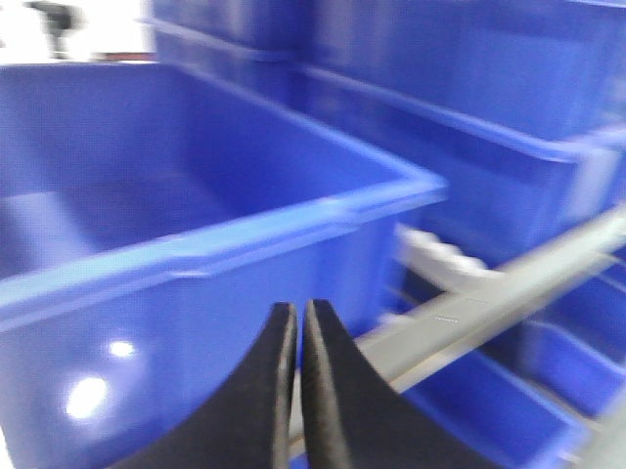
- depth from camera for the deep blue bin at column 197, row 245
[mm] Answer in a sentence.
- The distance between the lens and the deep blue bin at column 197, row 245 is 273 millimeters.
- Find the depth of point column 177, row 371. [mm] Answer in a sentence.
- Relative to the camera, point column 177, row 371 sits at a depth of 315 millimeters.
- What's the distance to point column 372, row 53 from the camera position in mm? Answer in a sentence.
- In camera coordinates, point column 372, row 53 has a depth of 691 millimeters.
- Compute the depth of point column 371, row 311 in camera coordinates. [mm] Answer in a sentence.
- Point column 371, row 311 appears at a camera distance of 430 millimeters.
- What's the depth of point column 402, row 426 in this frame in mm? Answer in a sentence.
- In this image, the depth of point column 402, row 426 is roughly 68 millimeters.
